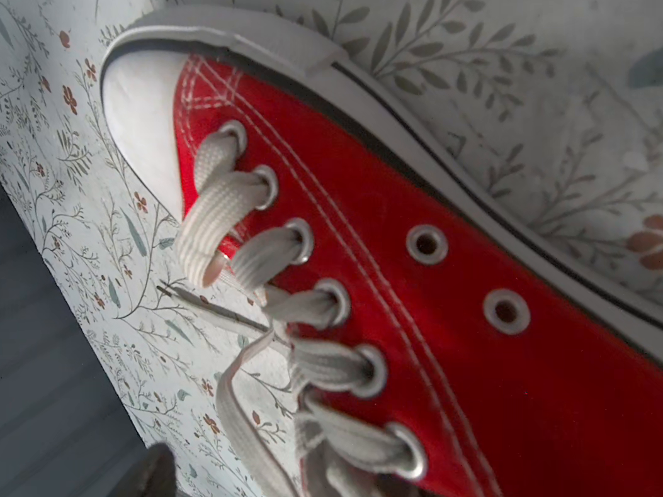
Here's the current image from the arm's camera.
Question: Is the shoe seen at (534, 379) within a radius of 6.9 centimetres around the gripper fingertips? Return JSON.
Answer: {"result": true}

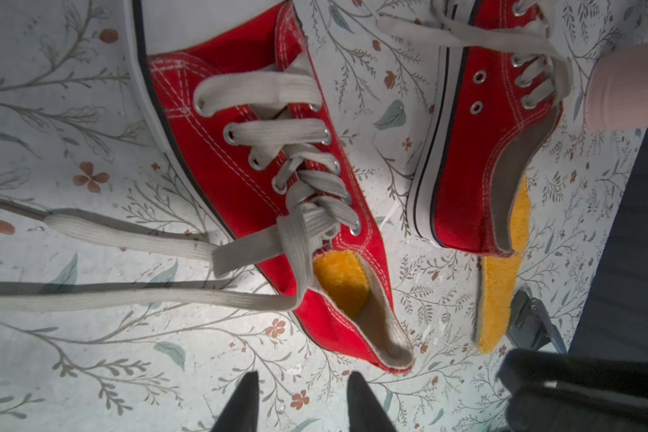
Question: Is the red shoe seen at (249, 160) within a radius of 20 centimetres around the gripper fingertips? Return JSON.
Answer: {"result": true}

